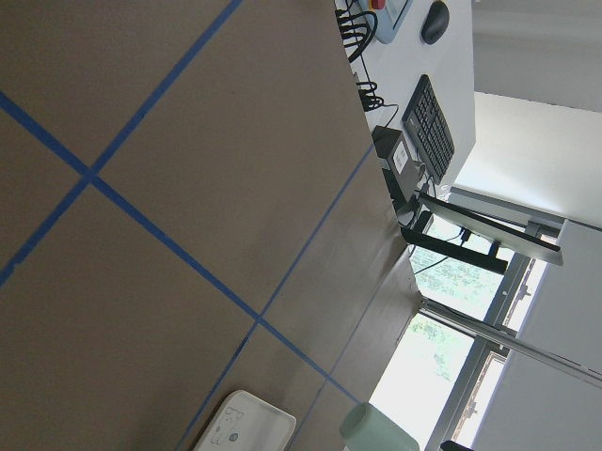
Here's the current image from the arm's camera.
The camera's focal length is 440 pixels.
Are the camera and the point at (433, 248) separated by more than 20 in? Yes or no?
Yes.
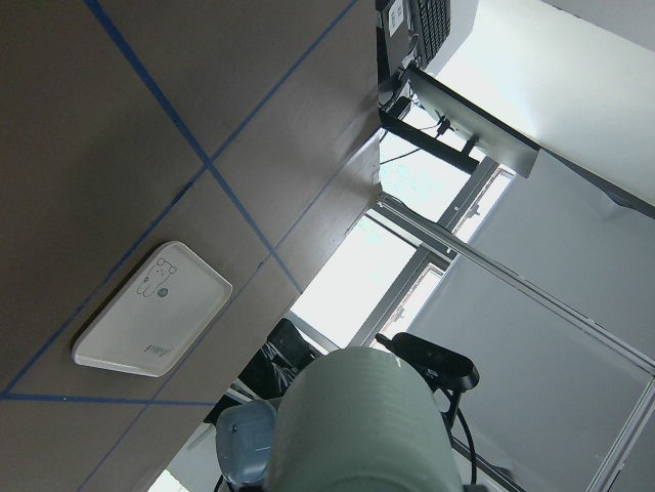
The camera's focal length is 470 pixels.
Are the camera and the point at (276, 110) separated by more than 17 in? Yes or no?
Yes.
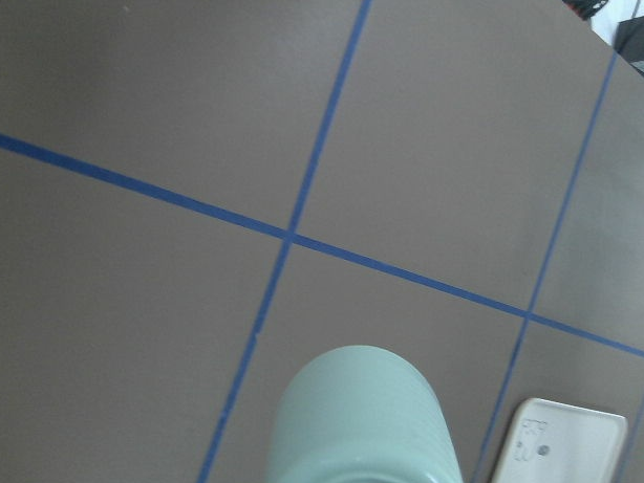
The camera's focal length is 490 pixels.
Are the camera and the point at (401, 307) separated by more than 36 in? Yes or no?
No.
